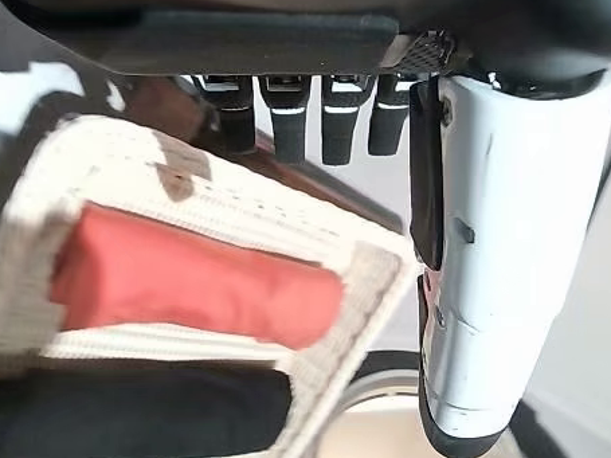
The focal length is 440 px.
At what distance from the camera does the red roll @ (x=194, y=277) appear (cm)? Looking through the camera, the red roll @ (x=194, y=277) is about 29.9 cm away.
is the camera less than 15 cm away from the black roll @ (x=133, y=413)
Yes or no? No
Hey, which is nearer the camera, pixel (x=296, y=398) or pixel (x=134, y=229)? Of pixel (x=296, y=398) and pixel (x=134, y=229), the one in front from the camera's view is pixel (x=134, y=229).
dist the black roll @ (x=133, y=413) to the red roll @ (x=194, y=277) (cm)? The distance of the black roll @ (x=133, y=413) from the red roll @ (x=194, y=277) is about 10.5 cm.
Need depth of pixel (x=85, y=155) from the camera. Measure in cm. Pixel (x=85, y=155) is at a depth of 22.9 cm.
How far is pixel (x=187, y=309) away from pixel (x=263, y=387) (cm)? Pixel (x=187, y=309) and pixel (x=263, y=387) sit about 12.6 cm from each other.
